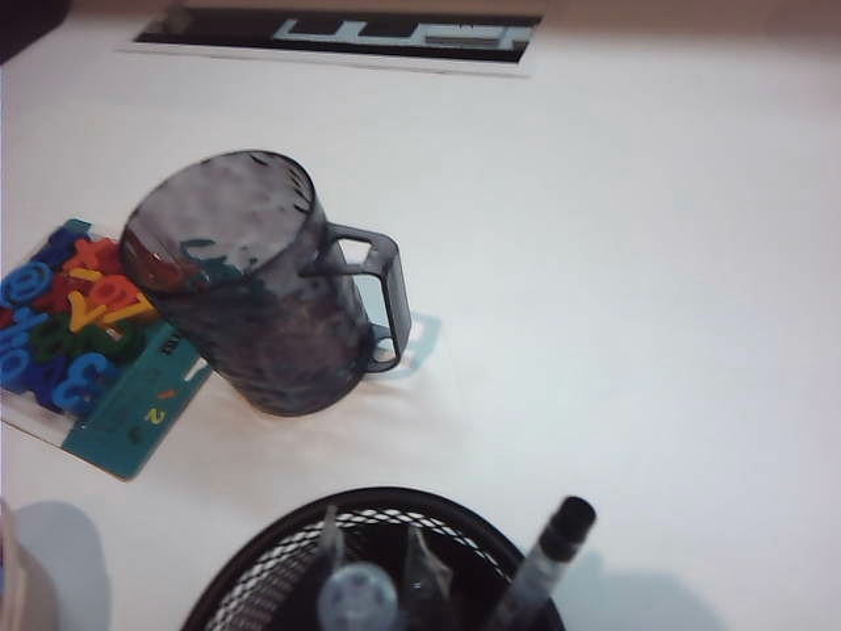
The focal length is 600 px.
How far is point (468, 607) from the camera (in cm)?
14.0
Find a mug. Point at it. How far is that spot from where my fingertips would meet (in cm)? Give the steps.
Where the fingertips would meet: pixel (372, 546), depth ~ 9.6 cm
Mug: pixel (231, 249), depth ~ 27.8 cm
Ahead = object depth - fingertip depth = 27.8 - 9.6 = 18.2 cm
Right of the fingertips ~ -8.2 cm
Down from the fingertips ~ -6.7 cm
Distance = sqrt(ahead**2 + right**2 + down**2) = sqrt(18.2**2 + (-8.2)**2 + (-6.7)**2) = 21.1 cm
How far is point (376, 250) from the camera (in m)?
0.221
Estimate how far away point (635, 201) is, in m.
0.322
